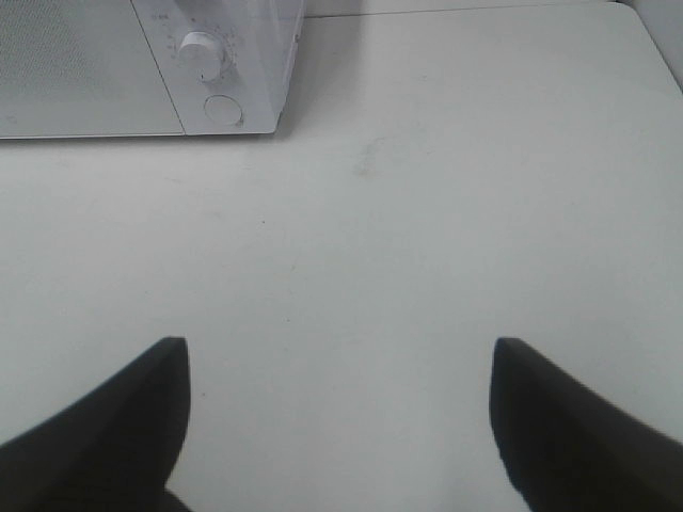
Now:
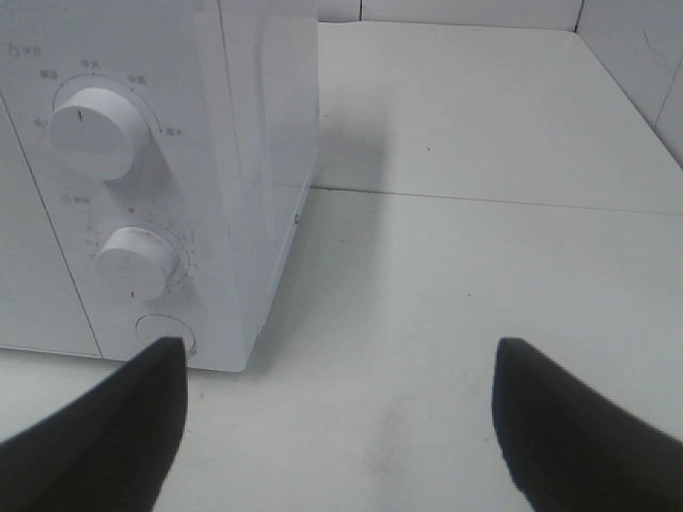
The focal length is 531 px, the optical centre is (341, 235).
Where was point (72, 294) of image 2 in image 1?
[162, 87]
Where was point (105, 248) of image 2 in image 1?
[181, 46]
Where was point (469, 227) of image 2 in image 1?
[428, 32]
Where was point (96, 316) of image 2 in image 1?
[178, 101]
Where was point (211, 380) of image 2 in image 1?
[256, 143]
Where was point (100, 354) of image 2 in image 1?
[183, 131]
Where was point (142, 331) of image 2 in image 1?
[208, 109]
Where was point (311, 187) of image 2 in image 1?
[305, 17]
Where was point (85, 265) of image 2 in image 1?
[169, 64]
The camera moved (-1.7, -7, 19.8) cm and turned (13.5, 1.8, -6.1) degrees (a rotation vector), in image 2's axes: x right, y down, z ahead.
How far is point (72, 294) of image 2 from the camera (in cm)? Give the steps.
In image 1: (162, 87)
Lens distortion: small
Without the rotation = (162, 87) rotated by (-13.5, -1.8, 6.1) degrees = (161, 196)
Shift in y = 196 - 294 = -98 px
Pixels from centre = 196 - 235 = -39 px
Depth = (focal length * move down - pixels from centre * move ahead) / shift = (531 * (-7) - (-39) * 19.8) / (-98) = (-3717 - (-772.2)) / (-98) = -2944.8 / (-98) = 30.0 cm
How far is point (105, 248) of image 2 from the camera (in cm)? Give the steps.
In image 1: (181, 46)
Lens distortion: small
Without the rotation = (181, 46) rotated by (-13.5, -1.8, 6.1) degrees = (186, 161)
Shift in y = 161 - 248 = -87 px
Pixels from centre = 161 - 235 = -74 px
Depth = (focal length * move down - pixels from centre * move ahead) / shift = (531 * (-7) - (-74) * 19.8) / (-87) = (-3717 - (-1465.2)) / (-87) = -2251.8 / (-87) = 25.9 cm
